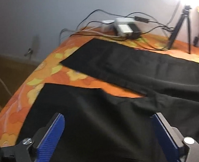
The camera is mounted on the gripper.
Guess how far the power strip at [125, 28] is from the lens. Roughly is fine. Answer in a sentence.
It's roughly 50 cm from the lens.
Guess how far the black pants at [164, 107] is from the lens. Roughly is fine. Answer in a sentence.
It's roughly 24 cm from the lens.
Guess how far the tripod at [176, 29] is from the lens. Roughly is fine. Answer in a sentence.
It's roughly 42 cm from the lens.
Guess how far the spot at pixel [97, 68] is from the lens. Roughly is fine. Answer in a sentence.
It's roughly 37 cm from the lens.
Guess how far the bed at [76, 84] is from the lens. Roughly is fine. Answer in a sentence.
It's roughly 33 cm from the lens.
